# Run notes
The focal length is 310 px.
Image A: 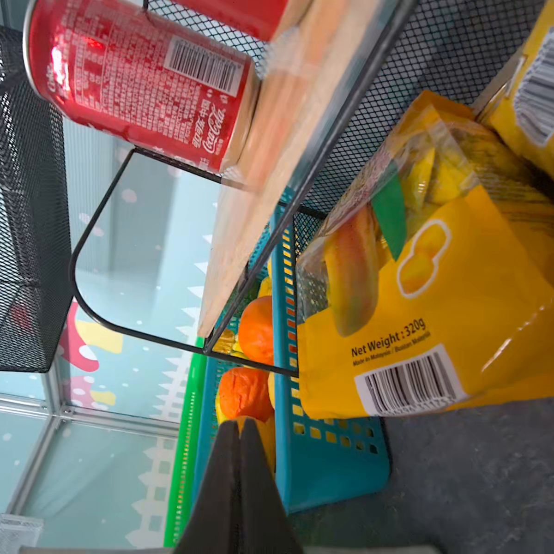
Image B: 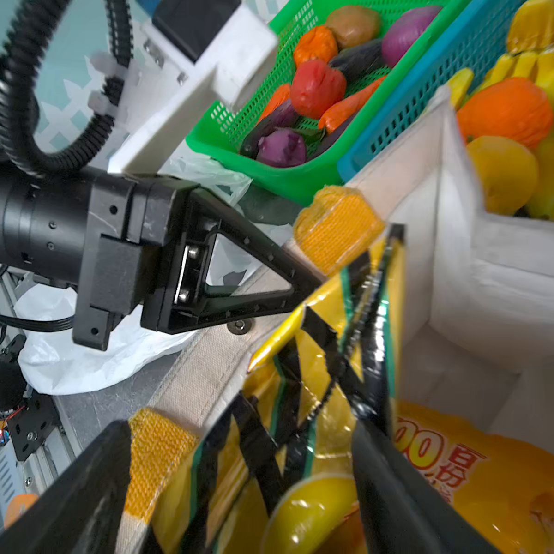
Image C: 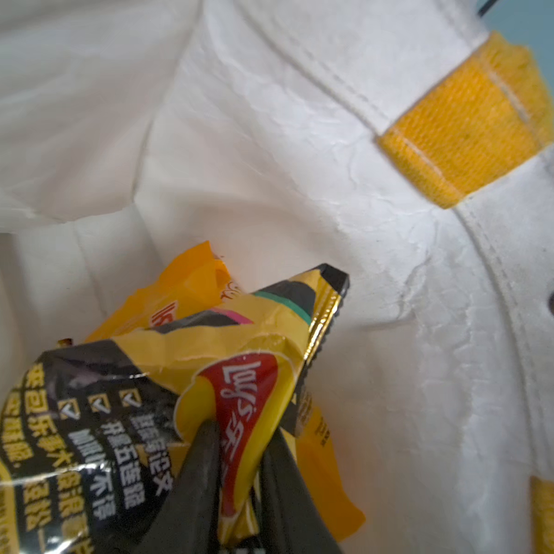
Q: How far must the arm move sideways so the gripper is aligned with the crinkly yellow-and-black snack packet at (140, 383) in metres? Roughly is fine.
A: 0.03 m left
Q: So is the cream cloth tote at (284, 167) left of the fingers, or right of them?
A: right
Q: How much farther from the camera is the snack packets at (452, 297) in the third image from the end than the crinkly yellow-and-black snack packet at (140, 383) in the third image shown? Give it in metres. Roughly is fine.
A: 0.03 m
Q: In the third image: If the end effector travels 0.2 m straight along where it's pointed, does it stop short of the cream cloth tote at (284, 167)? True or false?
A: false
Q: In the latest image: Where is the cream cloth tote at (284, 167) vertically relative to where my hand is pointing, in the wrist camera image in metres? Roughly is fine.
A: 0.06 m up
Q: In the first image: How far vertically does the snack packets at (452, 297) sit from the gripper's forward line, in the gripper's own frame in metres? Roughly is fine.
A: 0.02 m up
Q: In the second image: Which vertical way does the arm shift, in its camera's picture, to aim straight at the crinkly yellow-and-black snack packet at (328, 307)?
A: up
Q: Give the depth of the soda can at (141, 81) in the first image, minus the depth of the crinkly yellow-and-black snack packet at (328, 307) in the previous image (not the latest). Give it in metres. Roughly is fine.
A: 0.05 m
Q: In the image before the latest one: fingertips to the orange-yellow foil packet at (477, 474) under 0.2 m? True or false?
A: true
